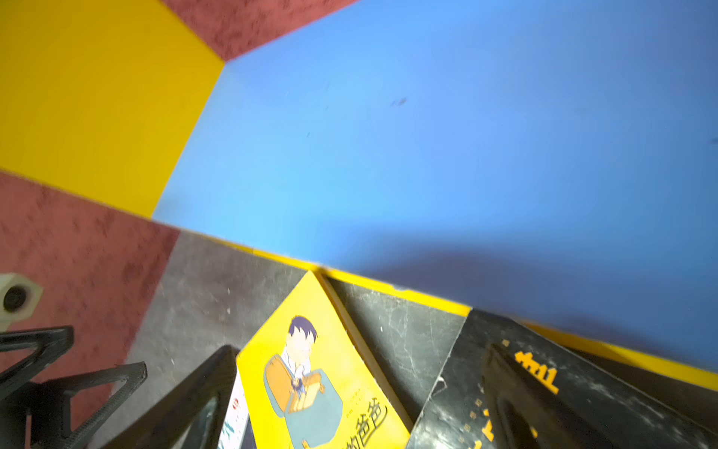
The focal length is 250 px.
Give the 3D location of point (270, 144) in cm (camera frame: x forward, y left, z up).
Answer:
(19.7, 6.6, 5.4)

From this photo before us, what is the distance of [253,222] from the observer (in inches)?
6.84

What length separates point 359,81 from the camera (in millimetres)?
168

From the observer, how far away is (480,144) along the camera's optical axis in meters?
0.110

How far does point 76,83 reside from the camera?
0.718 feet

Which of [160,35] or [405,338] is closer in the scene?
[405,338]

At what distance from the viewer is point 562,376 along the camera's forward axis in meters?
0.154

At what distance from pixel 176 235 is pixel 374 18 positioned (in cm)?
60.8

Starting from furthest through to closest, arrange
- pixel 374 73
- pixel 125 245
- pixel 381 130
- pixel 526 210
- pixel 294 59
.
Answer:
pixel 125 245
pixel 294 59
pixel 374 73
pixel 381 130
pixel 526 210

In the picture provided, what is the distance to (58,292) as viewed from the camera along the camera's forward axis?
434 millimetres

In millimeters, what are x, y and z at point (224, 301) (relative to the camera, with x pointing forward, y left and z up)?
(386, 199, -118)

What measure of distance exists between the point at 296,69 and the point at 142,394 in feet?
1.728

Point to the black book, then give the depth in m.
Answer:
(563, 388), 0.153 m

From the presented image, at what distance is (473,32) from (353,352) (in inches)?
9.41

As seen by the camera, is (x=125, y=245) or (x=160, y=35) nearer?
(x=160, y=35)

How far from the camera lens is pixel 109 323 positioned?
0.492m

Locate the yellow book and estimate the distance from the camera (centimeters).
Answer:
(318,373), 24.5 centimeters

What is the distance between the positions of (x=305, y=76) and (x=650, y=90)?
0.648 ft

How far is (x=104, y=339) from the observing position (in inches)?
19.18
